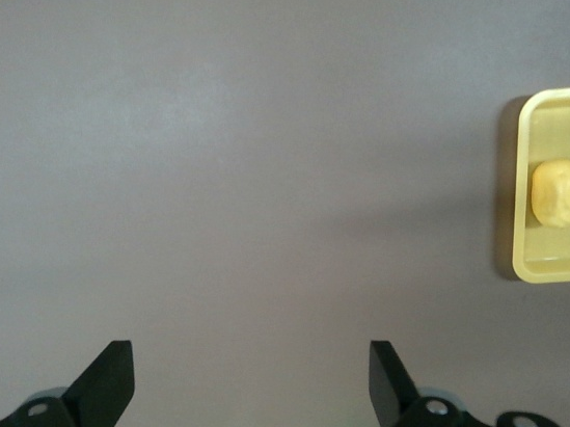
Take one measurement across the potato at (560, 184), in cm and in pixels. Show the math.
Physical size ≈ 9.1 cm
Edges: (560, 159), (560, 228)
Apparent size = 228 - 159 = 69 px
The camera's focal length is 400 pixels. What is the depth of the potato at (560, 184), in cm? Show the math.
Depth = focal length × physical size / apparent size = 400 × 9.1 / 69 = 52.8 cm
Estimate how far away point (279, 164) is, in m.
0.57
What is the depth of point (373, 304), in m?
0.60
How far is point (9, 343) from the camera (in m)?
0.65
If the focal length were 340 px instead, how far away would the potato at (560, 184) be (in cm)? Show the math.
Depth = focal length × physical size / apparent size = 340 × 9.1 / 69 = 44.8 cm
